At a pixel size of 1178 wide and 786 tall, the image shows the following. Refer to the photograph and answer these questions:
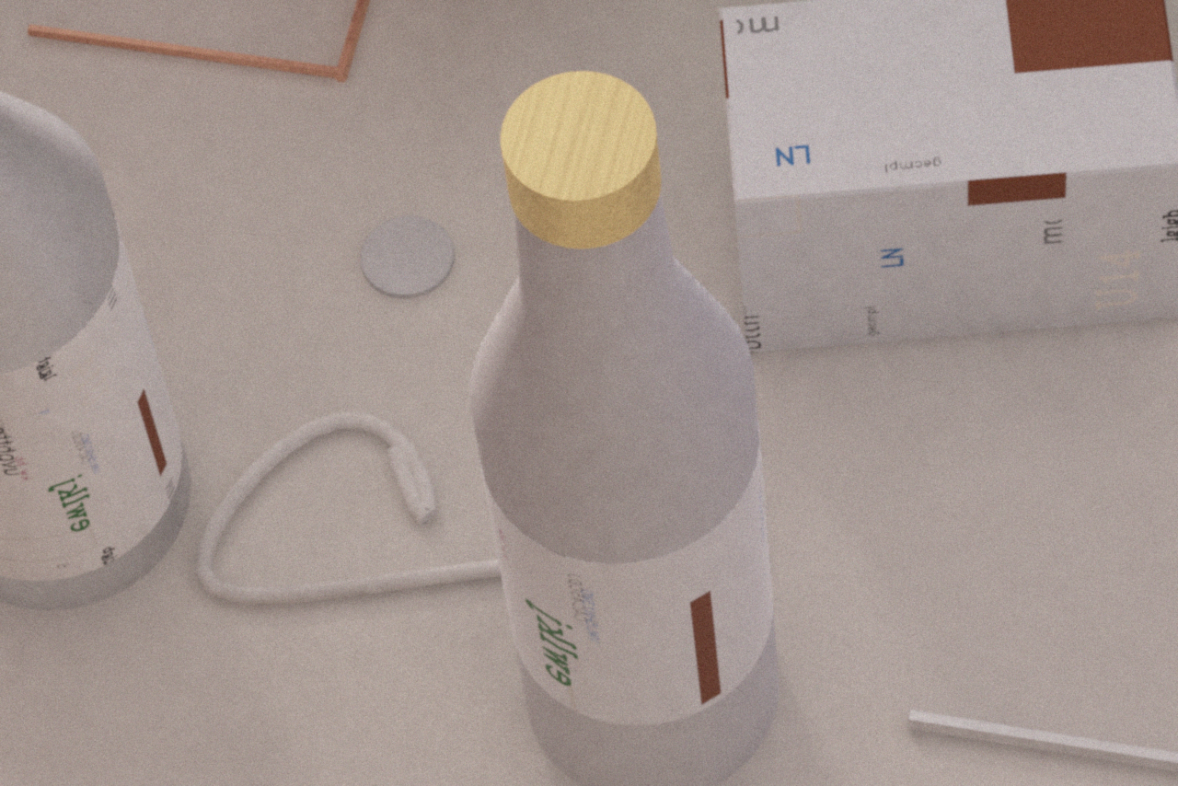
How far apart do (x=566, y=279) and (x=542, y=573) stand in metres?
0.101

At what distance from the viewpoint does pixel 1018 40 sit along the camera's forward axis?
1.066 metres

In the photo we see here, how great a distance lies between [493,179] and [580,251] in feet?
0.881

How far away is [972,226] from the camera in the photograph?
1063mm

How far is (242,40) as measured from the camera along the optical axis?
1167mm

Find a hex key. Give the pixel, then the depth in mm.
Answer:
[220, 55], 1162 mm

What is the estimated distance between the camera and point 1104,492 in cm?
107.9

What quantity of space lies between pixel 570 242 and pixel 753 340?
0.776 feet

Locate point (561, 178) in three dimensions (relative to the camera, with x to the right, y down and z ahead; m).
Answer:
(-0.005, -0.041, 0.859)

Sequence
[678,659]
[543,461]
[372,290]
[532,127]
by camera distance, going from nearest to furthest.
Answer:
[532,127], [543,461], [678,659], [372,290]

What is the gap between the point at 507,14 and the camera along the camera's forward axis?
1.165 metres

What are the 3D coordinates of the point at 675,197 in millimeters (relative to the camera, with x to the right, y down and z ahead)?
(22, -49, 1132)

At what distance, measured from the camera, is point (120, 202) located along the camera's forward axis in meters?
1.144

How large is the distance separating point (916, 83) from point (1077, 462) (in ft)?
0.331

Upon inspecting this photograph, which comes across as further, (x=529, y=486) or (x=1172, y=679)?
(x=1172, y=679)

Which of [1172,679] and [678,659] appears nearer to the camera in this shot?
[678,659]

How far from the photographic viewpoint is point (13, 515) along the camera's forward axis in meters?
1.044

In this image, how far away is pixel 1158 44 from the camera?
1063 mm
